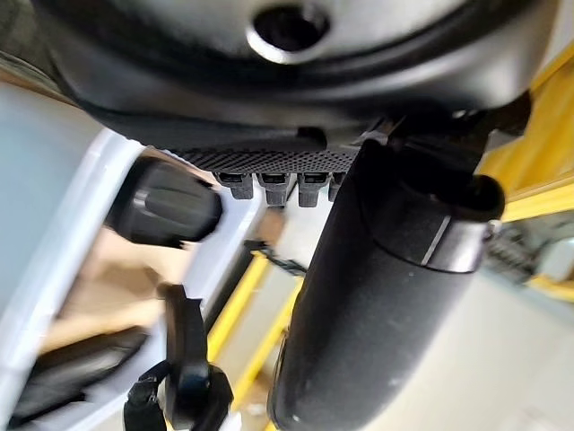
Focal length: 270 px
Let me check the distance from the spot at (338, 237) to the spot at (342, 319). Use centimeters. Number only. 2.4
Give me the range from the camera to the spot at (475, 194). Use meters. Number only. 0.060
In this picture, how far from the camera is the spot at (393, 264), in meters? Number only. 0.066
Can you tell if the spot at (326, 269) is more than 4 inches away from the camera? no
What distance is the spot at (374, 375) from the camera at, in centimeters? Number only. 8.6
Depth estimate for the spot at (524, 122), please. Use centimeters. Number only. 5.6
